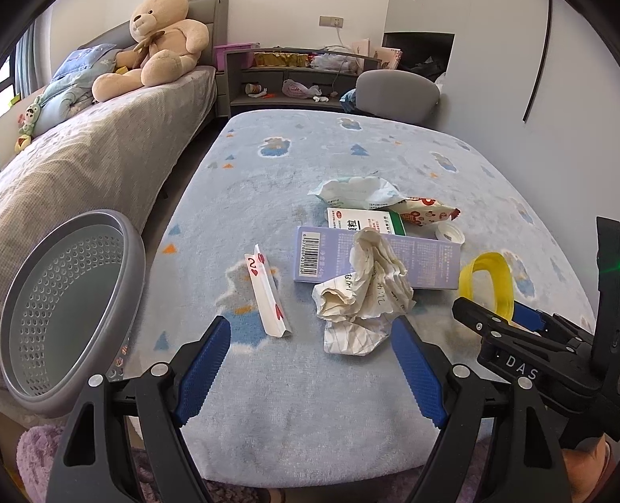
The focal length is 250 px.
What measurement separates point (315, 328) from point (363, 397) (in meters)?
0.066

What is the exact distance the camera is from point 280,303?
197 millimetres

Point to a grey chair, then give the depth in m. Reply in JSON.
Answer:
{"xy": [396, 94], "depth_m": 0.765}

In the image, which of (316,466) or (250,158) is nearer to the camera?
(316,466)

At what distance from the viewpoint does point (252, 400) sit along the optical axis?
0.144m

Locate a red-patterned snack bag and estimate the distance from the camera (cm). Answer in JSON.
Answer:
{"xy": [424, 211], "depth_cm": 25.0}

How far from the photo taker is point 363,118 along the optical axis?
565 mm

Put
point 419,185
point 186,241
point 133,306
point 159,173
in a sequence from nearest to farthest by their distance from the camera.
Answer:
point 133,306 < point 186,241 < point 419,185 < point 159,173

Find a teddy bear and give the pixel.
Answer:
(158, 42)

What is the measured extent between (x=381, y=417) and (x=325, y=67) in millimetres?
1751

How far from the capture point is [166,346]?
0.161m

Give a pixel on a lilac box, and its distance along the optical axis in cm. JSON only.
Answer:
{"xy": [431, 263], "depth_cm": 19.3}

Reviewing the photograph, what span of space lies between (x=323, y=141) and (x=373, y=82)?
573 mm

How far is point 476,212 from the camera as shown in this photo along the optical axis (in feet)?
1.077

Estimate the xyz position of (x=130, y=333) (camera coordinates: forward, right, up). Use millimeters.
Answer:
(156, -151, -66)

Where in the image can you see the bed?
(71, 158)

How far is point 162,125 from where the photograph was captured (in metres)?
0.757

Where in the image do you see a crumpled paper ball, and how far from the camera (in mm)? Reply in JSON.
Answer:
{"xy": [363, 296], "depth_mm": 156}

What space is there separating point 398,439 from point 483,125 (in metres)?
0.870

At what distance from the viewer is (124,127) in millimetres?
535

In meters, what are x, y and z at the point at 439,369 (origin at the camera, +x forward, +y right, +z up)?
(0.073, 0.048, -0.043)

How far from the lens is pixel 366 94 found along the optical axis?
80.2 cm

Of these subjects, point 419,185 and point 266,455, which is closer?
point 266,455
